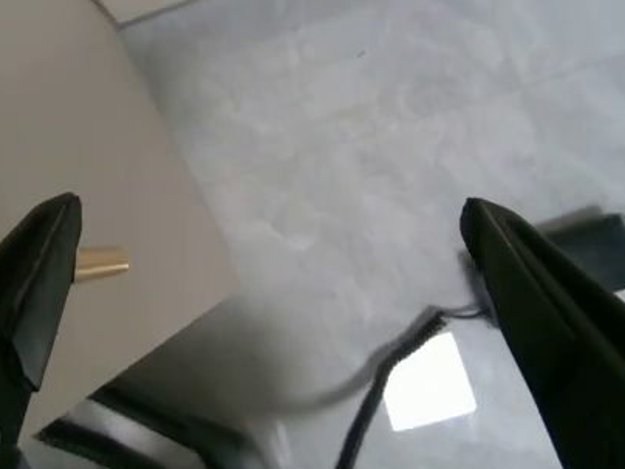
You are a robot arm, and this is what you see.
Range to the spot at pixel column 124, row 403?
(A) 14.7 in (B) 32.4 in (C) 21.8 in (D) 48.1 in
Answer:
(C) 21.8 in
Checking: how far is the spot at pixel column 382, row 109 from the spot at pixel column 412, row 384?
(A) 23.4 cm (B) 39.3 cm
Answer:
(B) 39.3 cm
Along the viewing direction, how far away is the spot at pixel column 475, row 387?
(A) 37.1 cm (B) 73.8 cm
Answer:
(B) 73.8 cm
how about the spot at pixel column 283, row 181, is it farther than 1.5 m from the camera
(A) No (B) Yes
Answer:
(A) No
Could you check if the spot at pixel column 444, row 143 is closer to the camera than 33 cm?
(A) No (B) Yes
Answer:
(A) No
